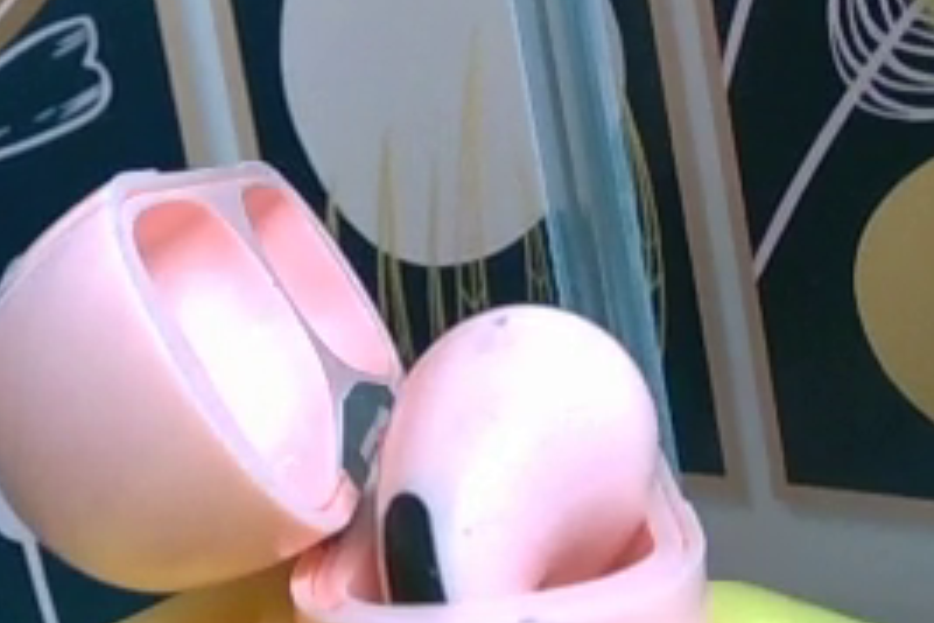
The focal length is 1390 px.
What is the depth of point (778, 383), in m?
0.82
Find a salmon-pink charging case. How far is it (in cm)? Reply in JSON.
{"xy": [173, 351], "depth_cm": 7.0}
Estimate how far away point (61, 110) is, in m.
0.61
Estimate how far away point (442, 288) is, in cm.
79.0
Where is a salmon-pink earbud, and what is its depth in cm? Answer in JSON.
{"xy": [522, 463], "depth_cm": 7.0}
